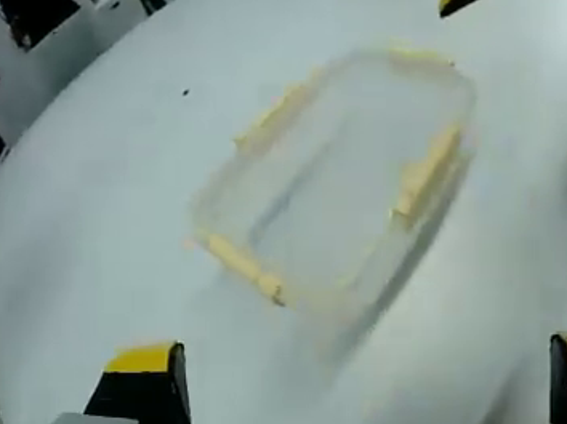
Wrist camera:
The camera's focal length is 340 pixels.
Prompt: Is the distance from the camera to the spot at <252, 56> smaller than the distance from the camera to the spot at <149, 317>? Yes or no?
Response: No

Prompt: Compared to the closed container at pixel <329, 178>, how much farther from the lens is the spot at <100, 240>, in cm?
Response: 6.7 cm

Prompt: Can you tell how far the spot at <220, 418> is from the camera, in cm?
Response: 19.1 cm

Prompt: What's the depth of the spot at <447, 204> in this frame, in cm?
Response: 21.3 cm

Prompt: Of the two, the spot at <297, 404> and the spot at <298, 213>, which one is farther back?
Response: The spot at <298, 213>

